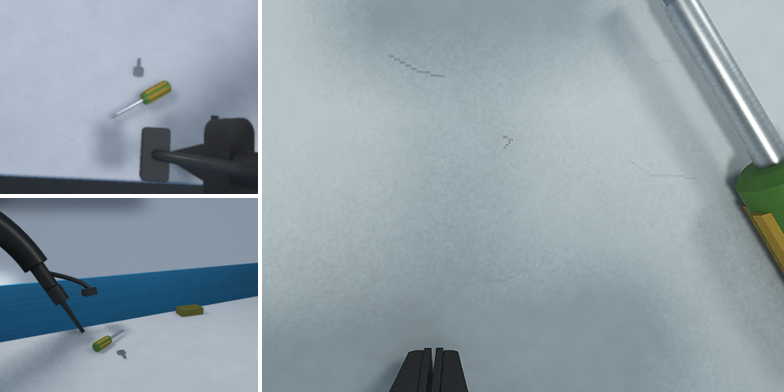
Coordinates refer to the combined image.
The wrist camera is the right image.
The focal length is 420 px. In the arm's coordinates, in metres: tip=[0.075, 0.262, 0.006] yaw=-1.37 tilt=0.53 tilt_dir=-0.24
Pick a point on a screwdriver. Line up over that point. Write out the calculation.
Screwdriver: pixel (775, 169)
Where the gripper would land: (433, 359)
Error right in the image: about 0.091 m
Error up in the image: about 0.047 m
Image right, in the arm's axes = (cos(yaw), sin(yaw)) = (cos(-1.37), sin(-1.37)) = (0.199, -0.980)
Image up, in the arm's axes = (-sin(yaw), cos(yaw)) = (0.980, 0.199)
Move = error right * image right + error up * image up = 0.091 * (0.199, -0.980) + 0.047 * (0.980, 0.199) = (0.064, -0.080) m
Target = tip + move = (0.075, 0.262) + (0.064, -0.080) = (0.139, 0.182) m
Distance to move = sqrt(0.064^2 + (-0.080)^2) = 0.102 m
Already lined up (within 0.02 m)? 0.102 >= 0.02, so no
